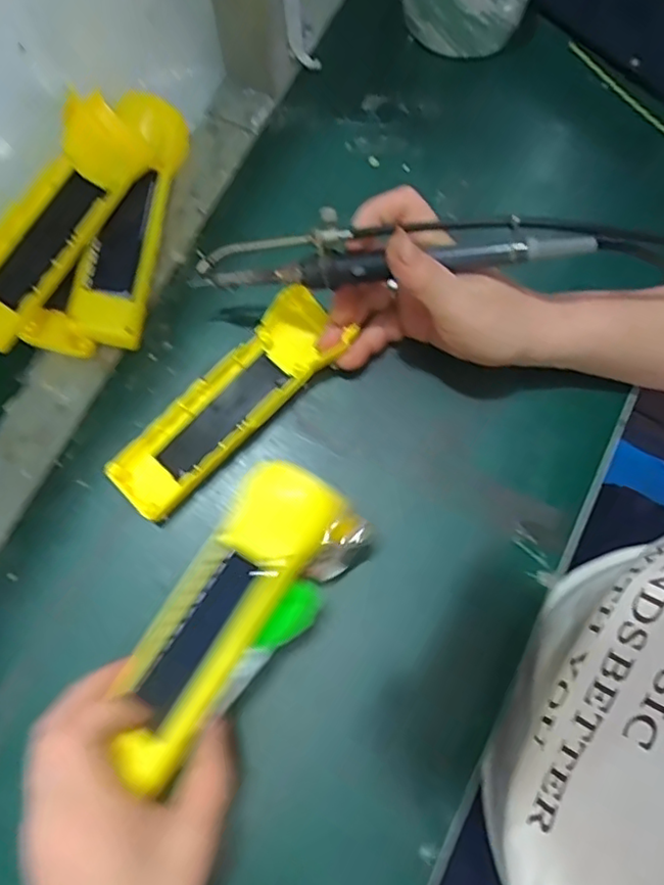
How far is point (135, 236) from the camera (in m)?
0.378
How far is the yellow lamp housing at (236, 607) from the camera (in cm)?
29.9
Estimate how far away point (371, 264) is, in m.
0.312
